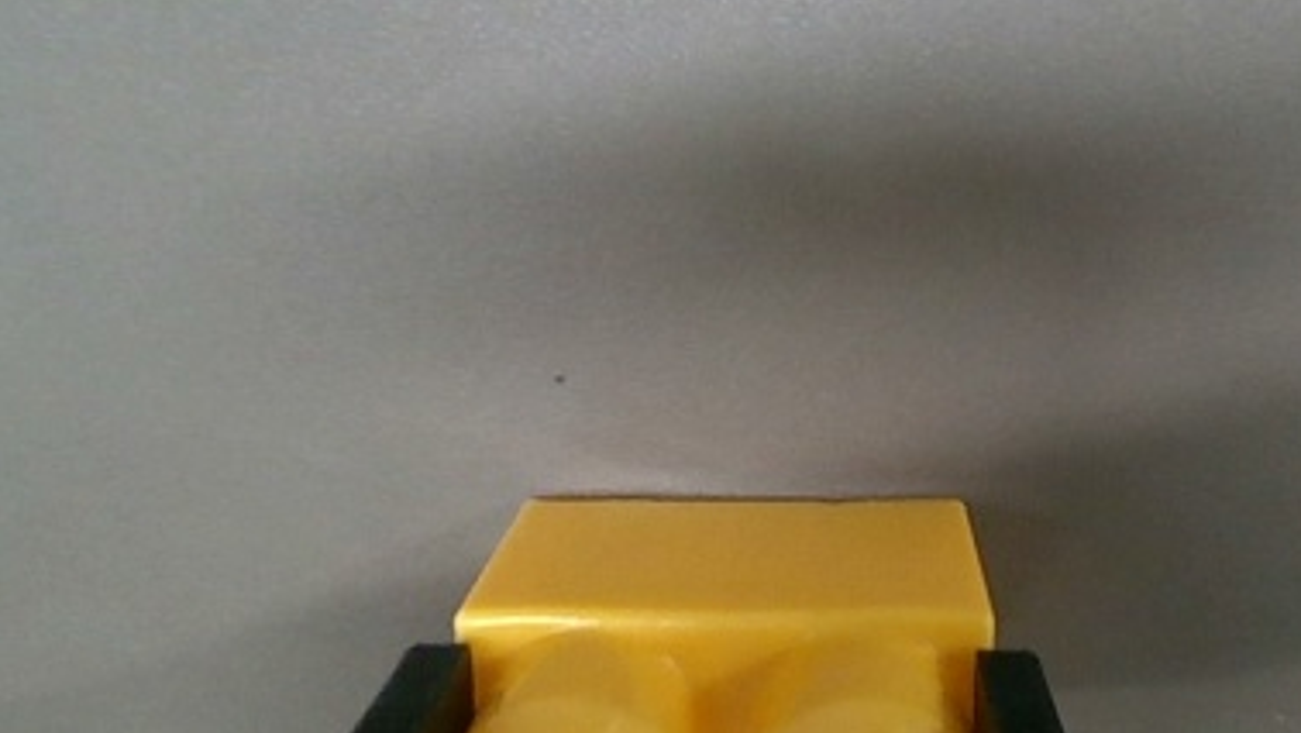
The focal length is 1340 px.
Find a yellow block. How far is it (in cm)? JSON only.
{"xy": [707, 676], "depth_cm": 15.4}
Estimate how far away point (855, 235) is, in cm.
18.3
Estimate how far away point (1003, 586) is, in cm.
19.1
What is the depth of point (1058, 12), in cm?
17.7
